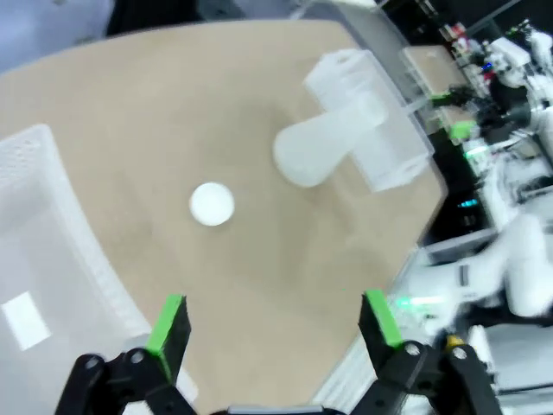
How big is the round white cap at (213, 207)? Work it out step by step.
Physical size ≈ 5.5 cm
Endpoints: (202, 184), (221, 223)
Size in pixels = √((221 - 202)² + (223 - 184)²) = 43 px
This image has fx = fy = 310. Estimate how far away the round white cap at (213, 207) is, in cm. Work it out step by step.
Depth = focal length · physical size / size in pixels = 310 · 5.5 / 43 = 39.7 cm
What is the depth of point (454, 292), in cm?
69.7
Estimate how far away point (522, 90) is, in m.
0.339
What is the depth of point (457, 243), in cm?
177.3
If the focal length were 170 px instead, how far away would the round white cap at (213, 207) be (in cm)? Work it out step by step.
Depth = focal length · physical size / size in pixels = 170 · 5.5 / 43 = 21.7 cm
